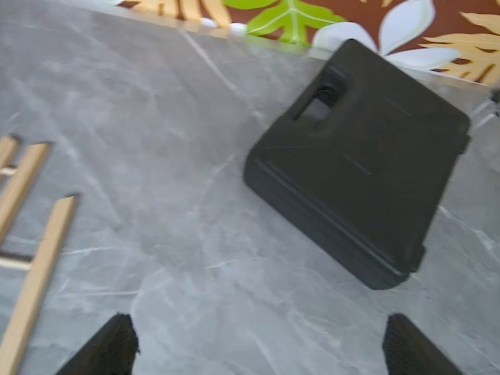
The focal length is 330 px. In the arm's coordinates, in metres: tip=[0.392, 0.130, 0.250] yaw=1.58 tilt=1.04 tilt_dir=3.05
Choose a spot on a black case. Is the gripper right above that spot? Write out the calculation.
Black case: pixel (350, 164)
Where the gripper would land: (215, 356)
Offset right in the picture ≈ 0.121 m
Offset up in the picture ≈ 0.160 m
Picture right, in the arm's axes = (cos(yaw), sin(yaw)) = (cos(1.58), sin(1.58)) = (-0.009, 1.000)
Picture up, in the arm's axes = (-sin(yaw), cos(yaw)) = (-1.000, -0.009)
Move = offset right × picture right + offset up × picture up = 0.121 × (-0.009, 1.000) + 0.160 × (-1.000, -0.009) = (-0.161, 0.120) m
Target = tip + move = (0.392, 0.130) + (-0.161, 0.120) = (0.231, 0.250) m
Length of the move = √((-0.161)² + 0.120²) = 0.201 m
Lined up (within 0.02 m)? 0.201 ≥ 0.02, so no
